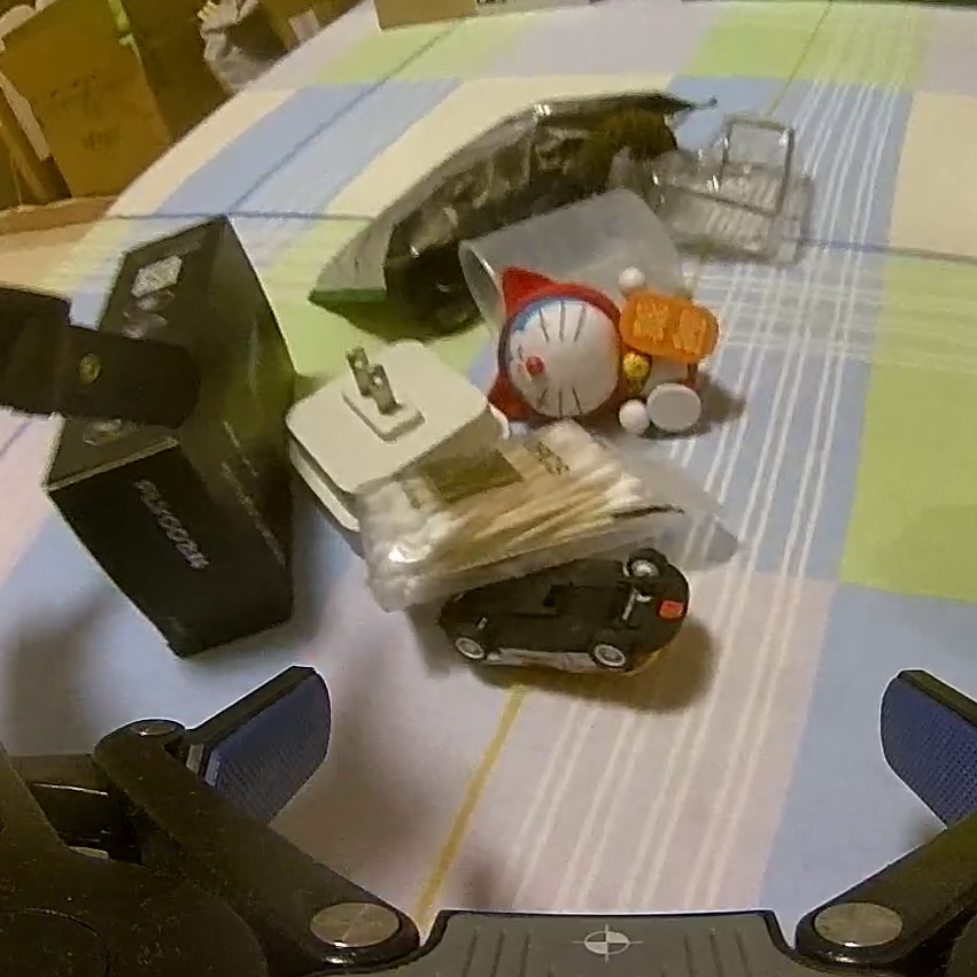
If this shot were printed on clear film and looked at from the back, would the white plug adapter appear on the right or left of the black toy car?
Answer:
right
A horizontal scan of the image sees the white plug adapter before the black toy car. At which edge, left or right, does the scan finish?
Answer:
right
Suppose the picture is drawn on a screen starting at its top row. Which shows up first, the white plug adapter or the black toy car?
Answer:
the white plug adapter
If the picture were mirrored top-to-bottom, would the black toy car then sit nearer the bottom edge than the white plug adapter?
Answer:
no
